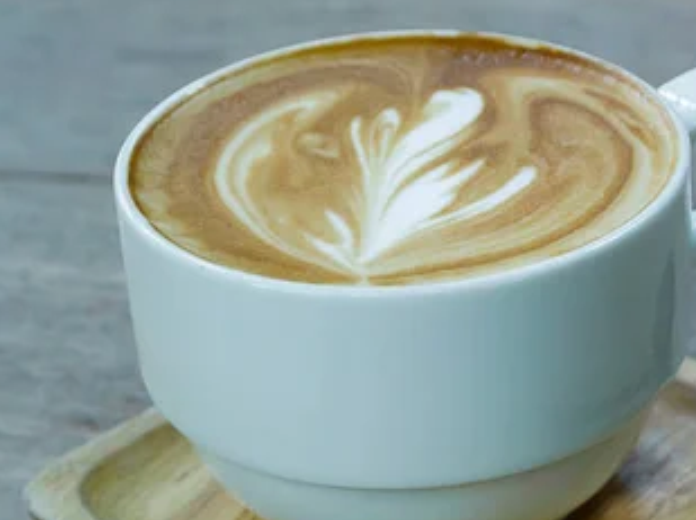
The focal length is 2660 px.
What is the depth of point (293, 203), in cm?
42.9
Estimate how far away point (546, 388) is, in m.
0.416
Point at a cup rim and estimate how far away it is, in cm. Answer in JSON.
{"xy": [420, 287], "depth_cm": 40.1}
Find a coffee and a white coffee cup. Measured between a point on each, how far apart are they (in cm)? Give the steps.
Coffee: pixel (404, 160), depth ~ 44.0 cm
White coffee cup: pixel (447, 356), depth ~ 40.6 cm
Difference across the image ~ 3.4 cm
Depth difference = 44.0 - 40.6 = 3.4 cm
Distance = sqrt(difference across the image**2 + depth difference**2) = sqrt(3.4**2 + 3.4**2) = 4.8 cm
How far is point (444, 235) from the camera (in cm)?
42.3
